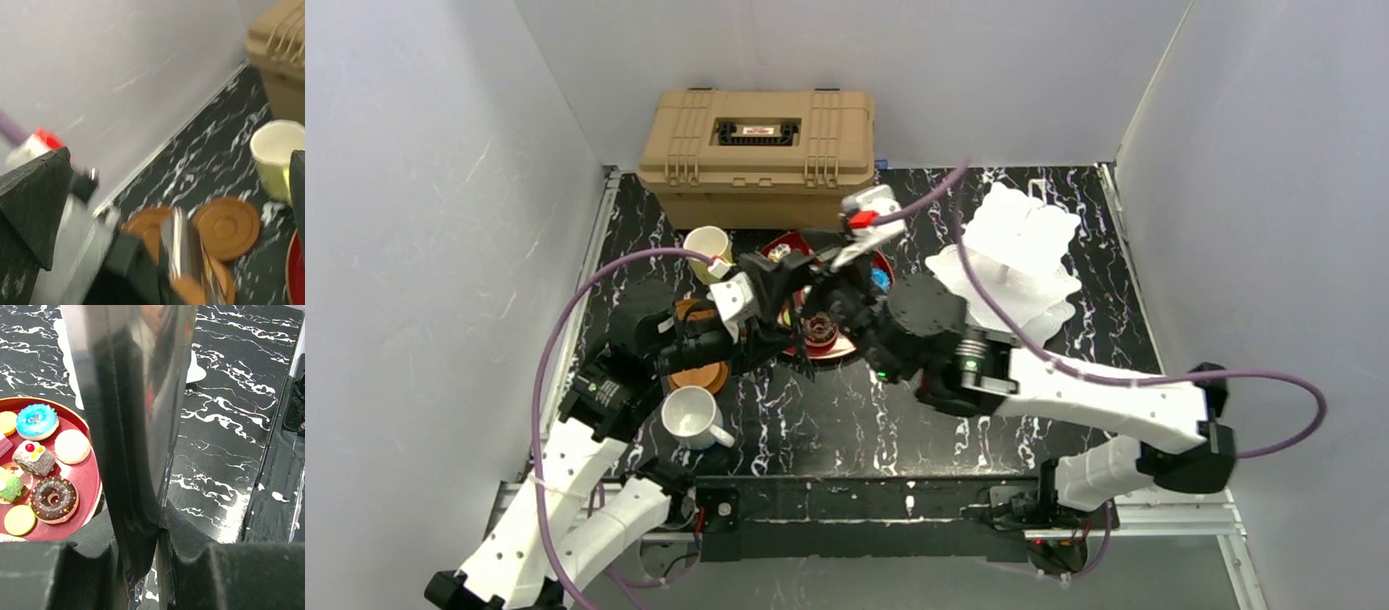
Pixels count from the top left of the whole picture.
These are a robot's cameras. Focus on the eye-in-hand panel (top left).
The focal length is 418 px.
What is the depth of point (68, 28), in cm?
64.7
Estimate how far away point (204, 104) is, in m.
0.870
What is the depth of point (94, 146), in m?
0.755
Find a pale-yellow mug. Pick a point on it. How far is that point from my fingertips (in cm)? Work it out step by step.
Where the fingertips would meet: pixel (176, 160), depth ≈ 14.9 cm
Pale-yellow mug: pixel (280, 154), depth ≈ 58.6 cm
Ahead = object depth - fingertip depth = 58.6 - 14.9 = 43.7 cm
Right of the fingertips ≈ 12.3 cm
Down from the fingertips ≈ 4.4 cm
Straight-line distance = sqrt(ahead^2 + right^2 + down^2) = sqrt(43.7^2 + 12.3^2 + 4.4^2) = 45.6 cm
